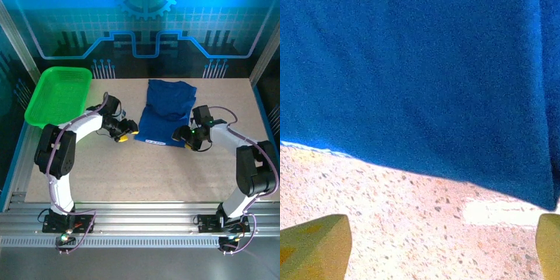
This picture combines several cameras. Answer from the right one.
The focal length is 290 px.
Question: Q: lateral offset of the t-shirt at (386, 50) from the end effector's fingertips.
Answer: left 1.1 inches

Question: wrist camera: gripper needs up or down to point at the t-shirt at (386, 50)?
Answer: up

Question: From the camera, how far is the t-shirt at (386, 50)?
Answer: 5.7 inches

